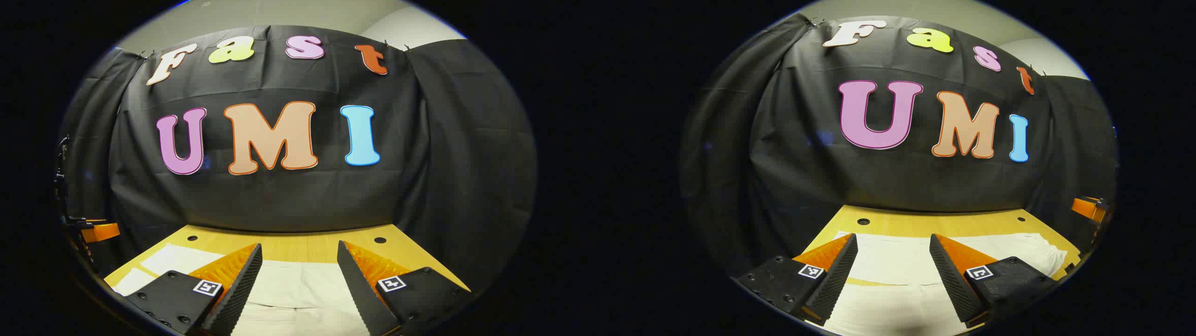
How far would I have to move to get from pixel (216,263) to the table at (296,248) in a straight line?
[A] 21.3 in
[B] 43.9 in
[A]

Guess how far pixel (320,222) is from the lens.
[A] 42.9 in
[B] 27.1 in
[B]

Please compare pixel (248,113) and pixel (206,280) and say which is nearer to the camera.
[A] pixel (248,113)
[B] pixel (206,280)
[B]

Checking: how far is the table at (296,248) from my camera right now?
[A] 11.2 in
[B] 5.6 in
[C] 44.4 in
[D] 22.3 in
[D]

